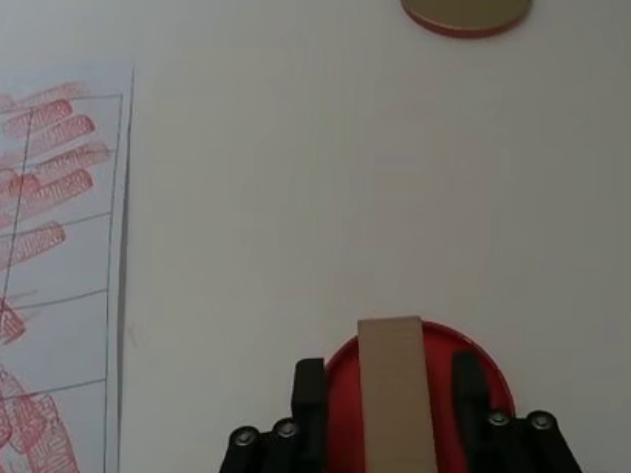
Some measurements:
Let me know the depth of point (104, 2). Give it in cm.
~30.7cm

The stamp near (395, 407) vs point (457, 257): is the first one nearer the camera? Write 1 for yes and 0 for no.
1

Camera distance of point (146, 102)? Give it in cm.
~27.3cm

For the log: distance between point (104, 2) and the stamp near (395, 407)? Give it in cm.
~25.1cm

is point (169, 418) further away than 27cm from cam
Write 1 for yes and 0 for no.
0

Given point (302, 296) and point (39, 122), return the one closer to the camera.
point (302, 296)

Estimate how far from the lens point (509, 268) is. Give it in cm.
~21.9cm

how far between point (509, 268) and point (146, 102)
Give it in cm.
~17.0cm

